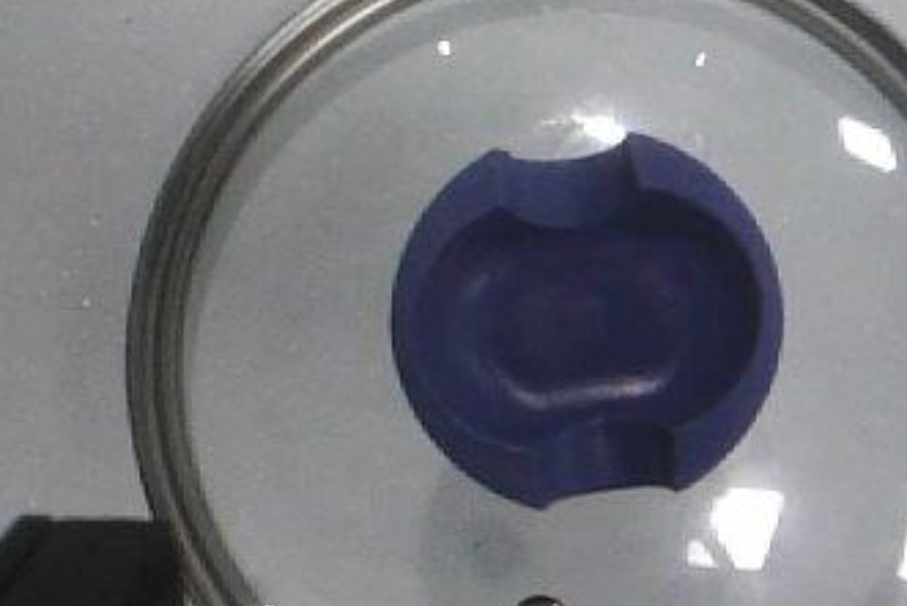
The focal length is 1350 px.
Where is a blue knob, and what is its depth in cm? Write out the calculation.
Location: (585, 316)
Edge pixels: (391, 341), (781, 302)
Size in the image = sqrt((781 - 391)^2 + (341 - 302)^2) = 392 px
True size ≈ 6.1 cm
Depth = focal length * true size / size in the image = 1350 * 6.1 / 392 = 21.0 cm
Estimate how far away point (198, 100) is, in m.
0.27
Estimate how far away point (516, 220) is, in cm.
21.1
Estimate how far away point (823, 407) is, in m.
0.26
